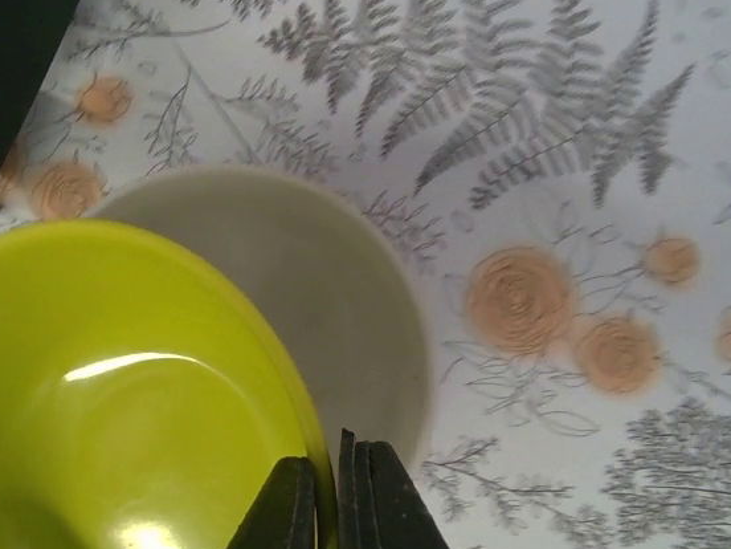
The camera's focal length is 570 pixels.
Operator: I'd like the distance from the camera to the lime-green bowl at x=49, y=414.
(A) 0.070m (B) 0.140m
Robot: (B) 0.140m
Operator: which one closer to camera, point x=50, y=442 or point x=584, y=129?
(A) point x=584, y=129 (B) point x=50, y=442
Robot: (B) point x=50, y=442
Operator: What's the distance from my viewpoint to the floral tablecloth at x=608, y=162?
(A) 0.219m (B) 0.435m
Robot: (A) 0.219m
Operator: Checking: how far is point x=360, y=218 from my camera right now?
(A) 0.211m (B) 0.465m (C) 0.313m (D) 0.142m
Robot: (A) 0.211m
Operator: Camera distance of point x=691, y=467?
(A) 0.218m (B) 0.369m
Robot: (A) 0.218m
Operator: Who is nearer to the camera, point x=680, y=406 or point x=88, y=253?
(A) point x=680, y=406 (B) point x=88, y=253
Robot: (B) point x=88, y=253
